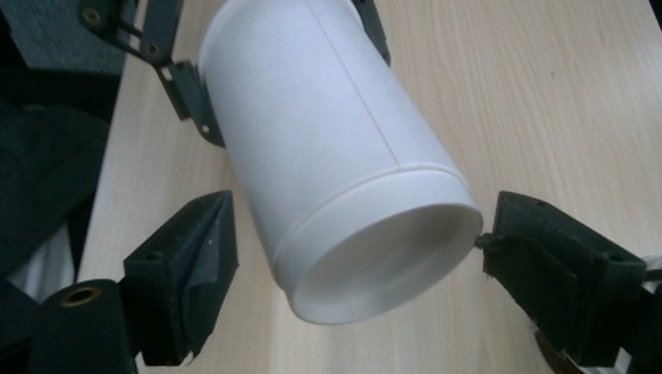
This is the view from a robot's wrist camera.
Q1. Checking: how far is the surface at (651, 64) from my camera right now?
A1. About 0.357 meters

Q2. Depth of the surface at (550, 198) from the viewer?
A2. About 0.281 meters

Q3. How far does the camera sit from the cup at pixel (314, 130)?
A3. About 0.101 meters

